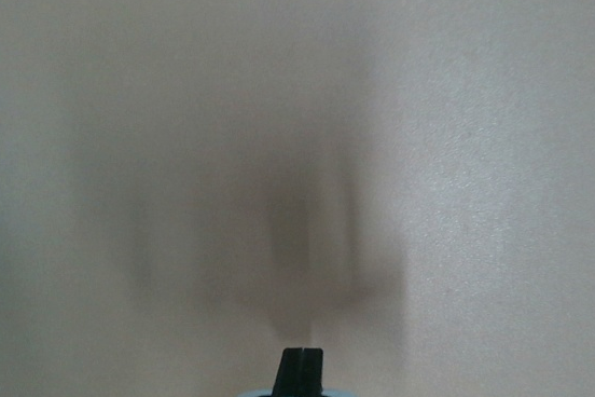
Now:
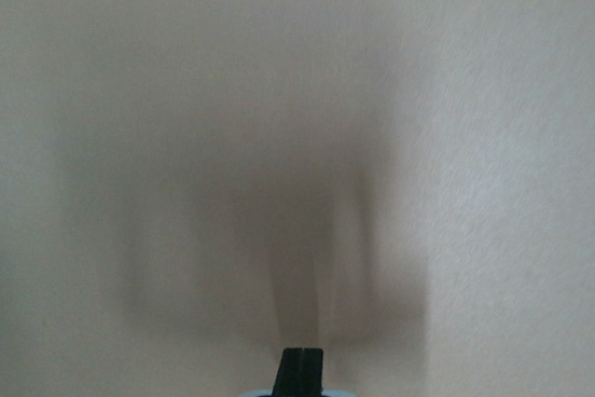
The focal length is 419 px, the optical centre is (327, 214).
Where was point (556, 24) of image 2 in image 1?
[453, 75]
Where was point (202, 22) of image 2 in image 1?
[157, 83]
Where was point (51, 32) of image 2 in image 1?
[29, 96]
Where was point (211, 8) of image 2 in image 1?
[164, 71]
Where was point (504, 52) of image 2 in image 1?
[412, 100]
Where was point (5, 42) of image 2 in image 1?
out of view
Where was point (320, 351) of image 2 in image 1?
on the gripper
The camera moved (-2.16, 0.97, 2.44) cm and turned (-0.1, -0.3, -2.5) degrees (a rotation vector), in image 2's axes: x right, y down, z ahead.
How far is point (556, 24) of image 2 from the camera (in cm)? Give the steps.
In image 1: (453, 75)
Lens distortion: small
Corrected for the turn = (453, 75) rotated by (0.1, 0.3, 2.5) degrees = (461, 80)
Shift in x = 461 − 556 = -95 px
Pixels from centre = 461 − 327 = 134 px
Depth = (focal length × move right − pixels from centre × move ahead) / shift = (419 × (-2.16) − 134 × 2.44) / (-95) = (-905.04 − 326.96) / (-95) = -1232 / (-95) = 13.0 cm
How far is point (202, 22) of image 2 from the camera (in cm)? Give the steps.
In image 1: (157, 83)
Lens distortion: small
Corrected for the turn = (157, 83) rotated by (0.1, 0.3, 2.5) degrees = (165, 75)
Shift in y = 75 − 22 = 53 px
Pixels from centre = 75 − 214 = -139 px
Depth = (focal length × move down − pixels from centre × move ahead) / shift = (419 × 0.97 − (-139) × 2.44) / 53 = (406.43 − (-339.16)) / 53 = 745.59 / 53 = 14.1 cm
